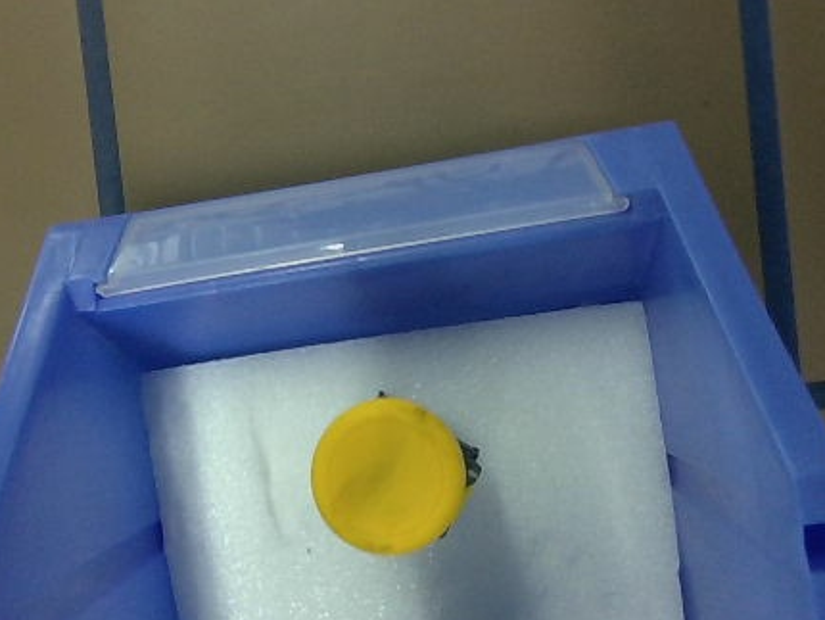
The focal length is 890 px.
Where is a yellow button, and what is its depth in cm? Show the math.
Location: (388, 476)
Opposite edges: (334, 421), (444, 531)
Size in the image = √((444 - 334)² + (531 - 421)²) = 156 px
True size ≈ 3.8 cm
Distance = focal length · true size / size in the image = 890 · 3.8 / 156 = 21.7 cm
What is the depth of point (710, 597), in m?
0.261
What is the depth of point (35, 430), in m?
0.238
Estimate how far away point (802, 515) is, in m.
0.182
